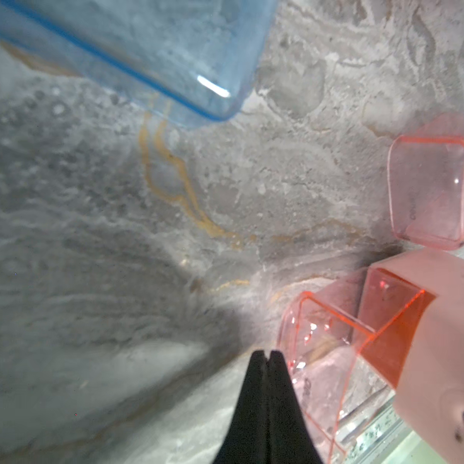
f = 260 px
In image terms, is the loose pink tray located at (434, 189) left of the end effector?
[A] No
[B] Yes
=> A
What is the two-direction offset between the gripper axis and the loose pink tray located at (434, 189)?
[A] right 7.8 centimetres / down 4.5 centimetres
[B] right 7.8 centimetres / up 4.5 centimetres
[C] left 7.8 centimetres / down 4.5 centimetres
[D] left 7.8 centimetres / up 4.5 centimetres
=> B
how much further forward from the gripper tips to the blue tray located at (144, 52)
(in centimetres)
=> 1.1 centimetres
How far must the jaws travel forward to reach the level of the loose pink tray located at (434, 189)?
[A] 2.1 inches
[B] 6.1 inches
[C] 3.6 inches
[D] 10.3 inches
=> A
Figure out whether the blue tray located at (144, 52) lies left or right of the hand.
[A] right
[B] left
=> B
